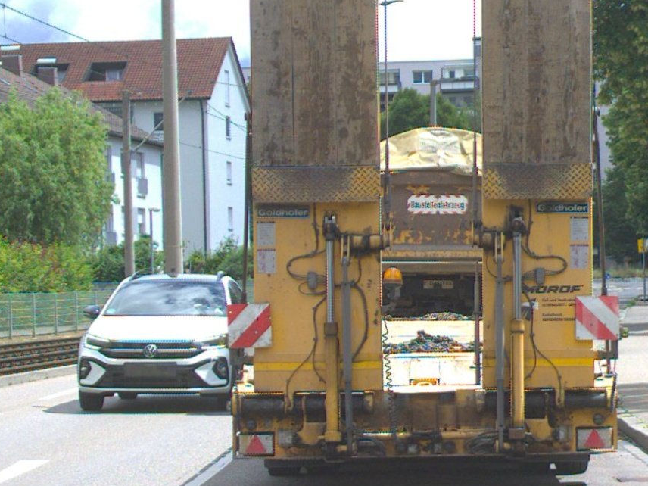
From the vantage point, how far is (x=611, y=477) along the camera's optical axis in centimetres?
1804

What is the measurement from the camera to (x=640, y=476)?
19.6m

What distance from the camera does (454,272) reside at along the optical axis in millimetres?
27337

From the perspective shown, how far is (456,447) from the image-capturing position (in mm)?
16556

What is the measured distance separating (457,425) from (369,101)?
215cm

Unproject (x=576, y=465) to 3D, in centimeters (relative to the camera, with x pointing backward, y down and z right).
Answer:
(-1655, 142, 162)

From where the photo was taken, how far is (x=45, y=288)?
75.0 metres

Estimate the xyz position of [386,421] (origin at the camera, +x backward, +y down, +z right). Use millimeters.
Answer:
(-16421, 1122, 397)

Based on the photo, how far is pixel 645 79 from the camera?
6325cm

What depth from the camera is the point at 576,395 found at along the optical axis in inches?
646

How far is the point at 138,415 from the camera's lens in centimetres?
2907

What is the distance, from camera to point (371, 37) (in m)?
16.3

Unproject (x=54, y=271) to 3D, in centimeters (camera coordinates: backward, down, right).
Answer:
(-7627, 82, -786)
